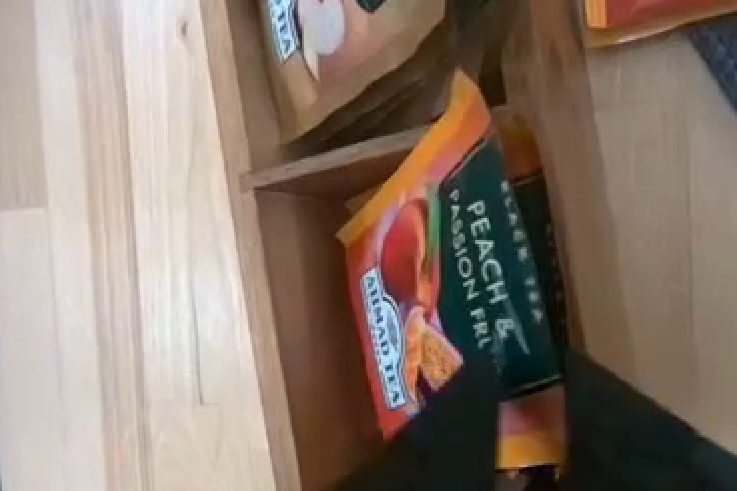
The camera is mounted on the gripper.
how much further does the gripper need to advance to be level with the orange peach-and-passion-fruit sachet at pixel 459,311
About 7 mm.
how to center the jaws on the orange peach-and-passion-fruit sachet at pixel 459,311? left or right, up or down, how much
That's 11 mm left and 13 mm up.
